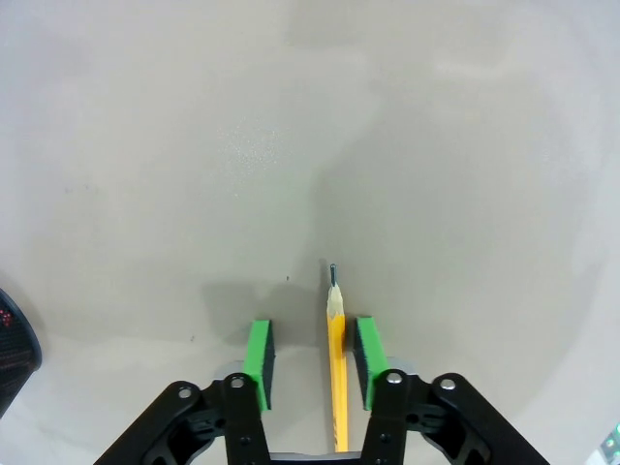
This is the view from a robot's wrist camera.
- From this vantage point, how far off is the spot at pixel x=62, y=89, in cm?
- Approx. 11.3cm.
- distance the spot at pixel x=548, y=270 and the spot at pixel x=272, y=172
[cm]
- Approx. 13.8cm.
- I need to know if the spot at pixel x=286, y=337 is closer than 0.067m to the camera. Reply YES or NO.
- NO.
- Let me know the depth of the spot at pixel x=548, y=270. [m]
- Approx. 0.145m.
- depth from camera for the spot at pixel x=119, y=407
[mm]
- Approx. 195mm.
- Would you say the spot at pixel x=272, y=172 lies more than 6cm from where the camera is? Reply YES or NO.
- YES.
